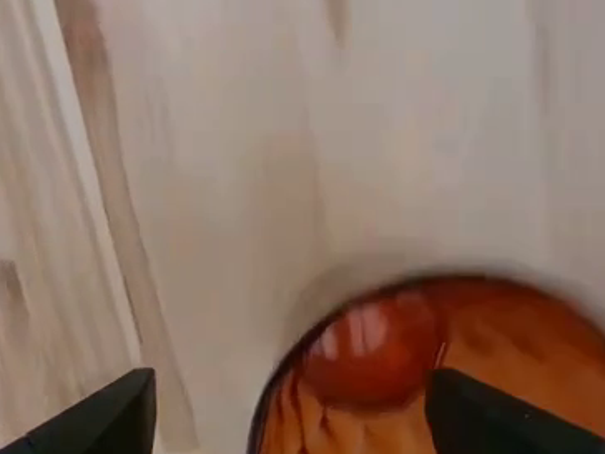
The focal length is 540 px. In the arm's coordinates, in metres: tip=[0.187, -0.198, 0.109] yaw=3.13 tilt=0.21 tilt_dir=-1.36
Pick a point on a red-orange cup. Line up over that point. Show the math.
Red-orange cup: pixel (368, 353)
Spot straight below the gripper: (287, 302)
Offset right in the picture ≈ 0.035 m
Offset up in the picture ≈ -0.023 m
Picture right, in the arm's axes = (cos(yaw), sin(yaw)) = (cos(3.13), sin(3.13)) = (-1.000, 0.012)
Picture up, in the arm's axes = (-sin(yaw), cos(yaw)) = (-0.012, -1.000)
Move = offset right · picture right + offset up · picture up = 0.035 · (-1.000, 0.012) + (-0.023) · (-0.012, -1.000) = (-0.035, 0.023) m
Target = tip + move = (0.187, -0.198) + (-0.035, 0.023) = (0.152, -0.175) m
Distance to move = √((-0.035)² + 0.023²) = 0.042 m
Lined up before the move (within 0.02 m)? 0.042 ≥ 0.02, so no
